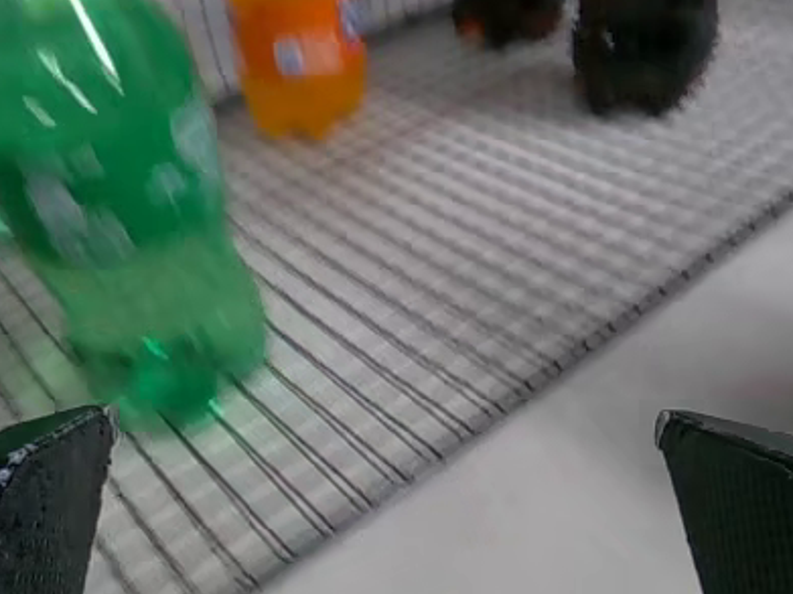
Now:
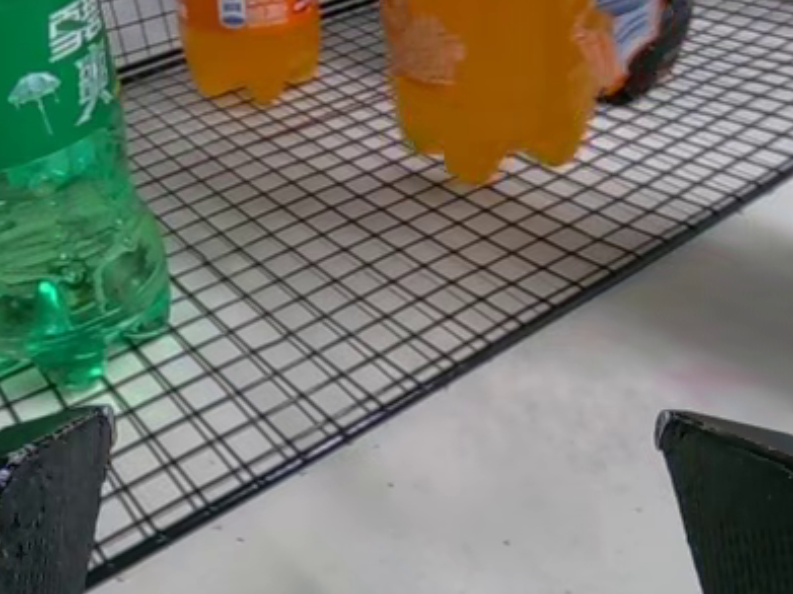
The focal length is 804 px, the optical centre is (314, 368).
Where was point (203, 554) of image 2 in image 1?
[327, 566]
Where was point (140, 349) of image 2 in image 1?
[242, 384]
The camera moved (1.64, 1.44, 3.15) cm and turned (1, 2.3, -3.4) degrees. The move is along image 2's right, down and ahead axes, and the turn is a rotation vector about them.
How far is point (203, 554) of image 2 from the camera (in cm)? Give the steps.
In image 1: (327, 566)
Lens distortion: small
Without the rotation = (327, 566) rotated by (-1, -2.3, 3.4) degrees = (282, 581)
Parallax in x = 282 − 203 = 79 px
Pixels from centre = 282 − 314 = -32 px
Depth = (focal length × move right − pixels from centre × move ahead) / parallax = (804 × 1.64 − (-32) × 3.15) / 79 = (1318.56 − (-100.8)) / 79 = 1419.36 / 79 = 18.0 cm
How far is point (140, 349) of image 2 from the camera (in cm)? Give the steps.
In image 1: (242, 384)
Lens distortion: small
Without the rotation = (242, 384) rotated by (-1, -2.3, 3.4) degrees = (208, 393)
Parallax in x = 208 − 140 = 68 px
Pixels from centre = 208 − 314 = -106 px
Depth = (focal length × move right − pixels from centre × move ahead) / parallax = (804 × 1.64 − (-106) × 3.15) / 68 = (1318.56 − (-333.9)) / 68 = 1652.46 / 68 = 24.3 cm
